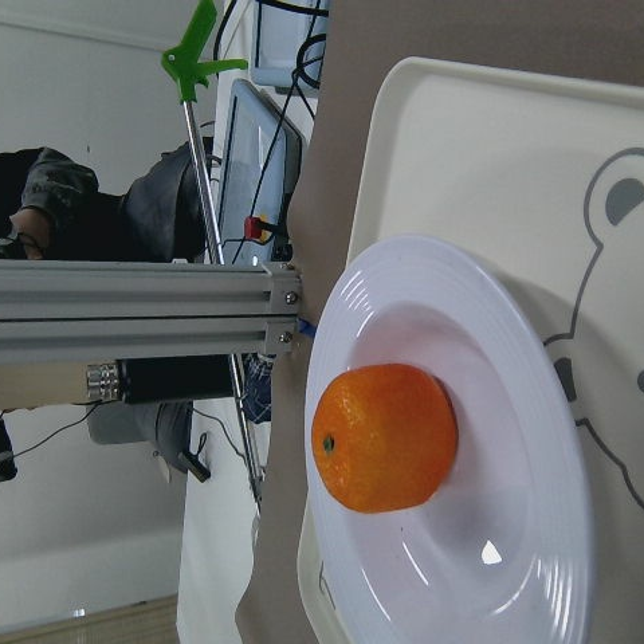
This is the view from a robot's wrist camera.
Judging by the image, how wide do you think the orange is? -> Maybe 0.068 meters.
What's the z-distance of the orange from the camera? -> 0.271 meters from the camera.
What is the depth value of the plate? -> Somewhere near 0.273 meters.
